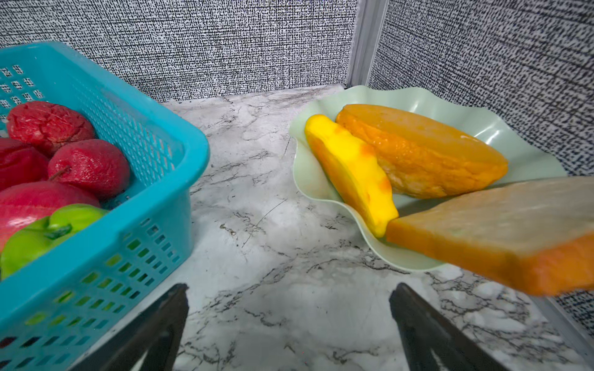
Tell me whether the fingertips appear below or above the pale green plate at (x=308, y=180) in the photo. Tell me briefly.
The fingertips appear below the pale green plate at (x=308, y=180) in the photo.

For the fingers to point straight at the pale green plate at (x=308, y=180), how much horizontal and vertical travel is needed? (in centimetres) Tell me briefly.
Go 1.4 centimeters to the right and 0.8 centimeters up.

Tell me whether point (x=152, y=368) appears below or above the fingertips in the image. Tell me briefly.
Point (x=152, y=368) appears below the fingertips in the image.

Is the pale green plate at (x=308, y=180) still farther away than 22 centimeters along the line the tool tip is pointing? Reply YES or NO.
NO

